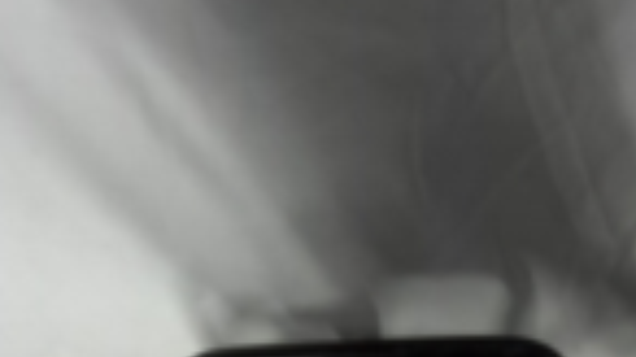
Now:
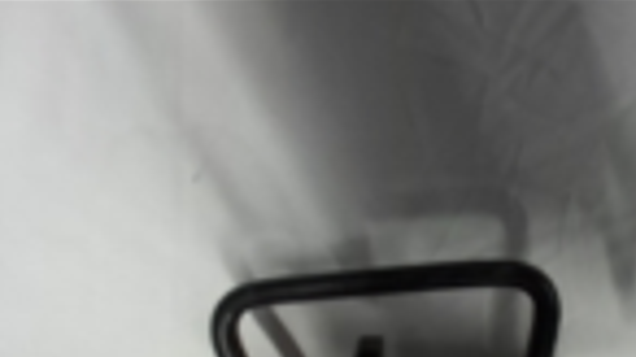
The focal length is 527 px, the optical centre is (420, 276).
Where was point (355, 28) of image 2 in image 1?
out of view
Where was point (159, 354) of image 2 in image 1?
out of view
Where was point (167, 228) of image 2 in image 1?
out of view
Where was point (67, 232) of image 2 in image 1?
out of view
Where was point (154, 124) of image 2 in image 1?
out of view
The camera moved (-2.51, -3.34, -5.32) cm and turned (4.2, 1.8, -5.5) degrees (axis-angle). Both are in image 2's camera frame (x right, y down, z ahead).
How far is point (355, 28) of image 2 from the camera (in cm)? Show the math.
In image 1: out of view, so can't triangulate
Depth by eye ≈ 14.7 cm
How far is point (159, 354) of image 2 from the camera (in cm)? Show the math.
In image 1: out of view, so can't triangulate
Depth by eye ≈ 19.4 cm
